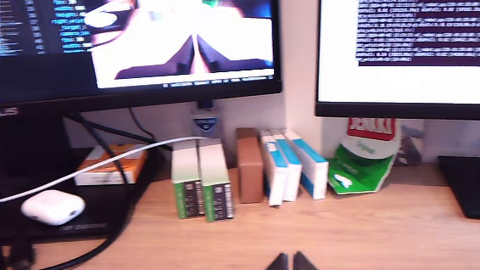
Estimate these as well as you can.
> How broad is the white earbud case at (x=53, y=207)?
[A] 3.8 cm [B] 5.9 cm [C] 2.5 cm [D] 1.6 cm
B
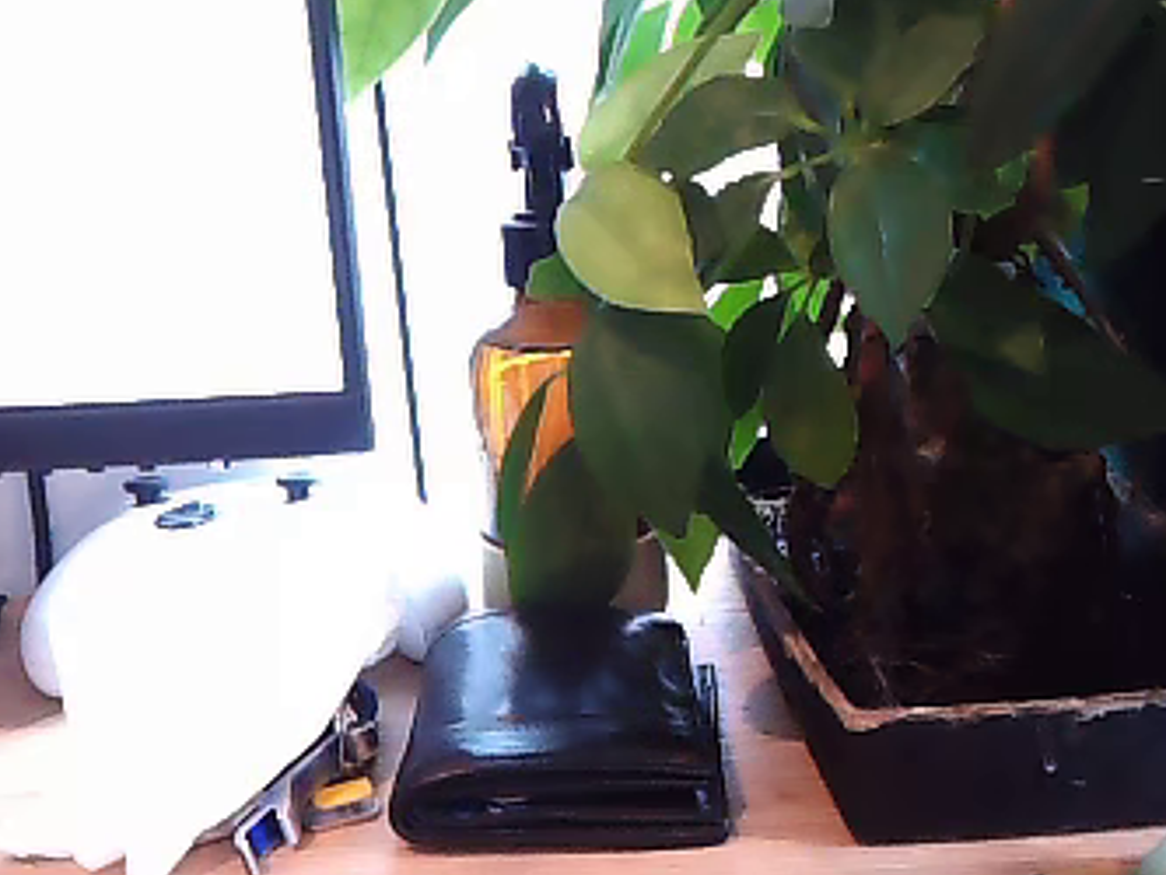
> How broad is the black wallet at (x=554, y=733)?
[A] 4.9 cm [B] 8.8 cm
B
